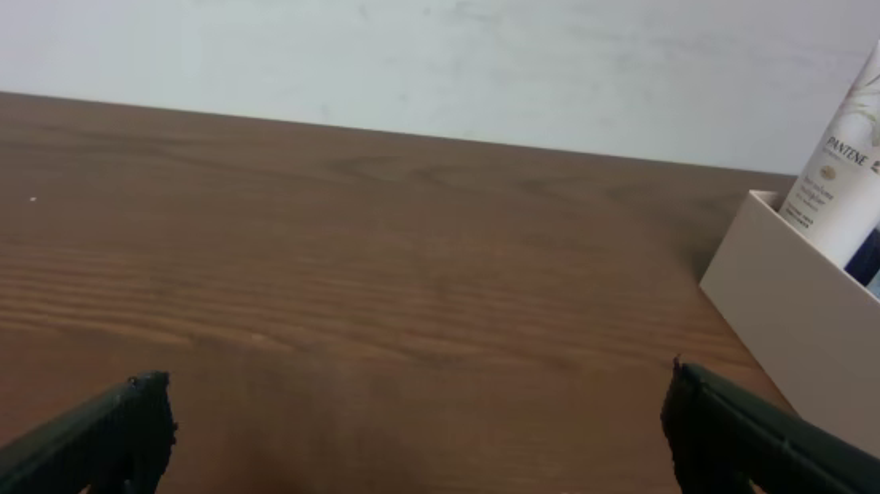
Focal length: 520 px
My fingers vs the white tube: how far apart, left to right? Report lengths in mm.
270 mm right

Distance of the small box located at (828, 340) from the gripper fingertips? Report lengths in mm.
325 mm

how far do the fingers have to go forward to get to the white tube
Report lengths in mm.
218 mm

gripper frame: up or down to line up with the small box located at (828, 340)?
down

